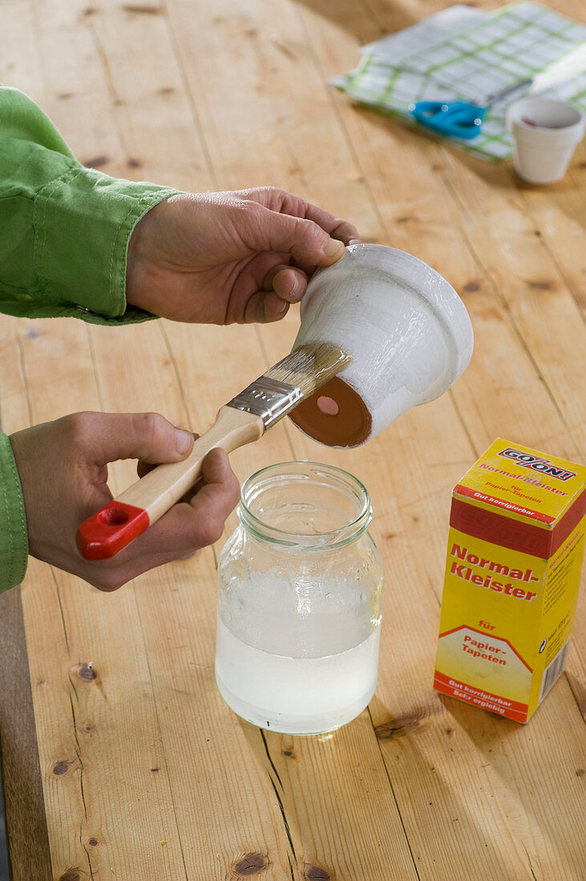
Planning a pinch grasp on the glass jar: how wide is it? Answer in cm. 8.5 centimeters
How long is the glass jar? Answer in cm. 14.4 centimeters
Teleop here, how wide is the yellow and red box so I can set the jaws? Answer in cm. 6.9 centimeters
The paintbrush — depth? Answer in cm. 76.1 centimeters
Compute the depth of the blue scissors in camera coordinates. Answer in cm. 146.8 centimeters
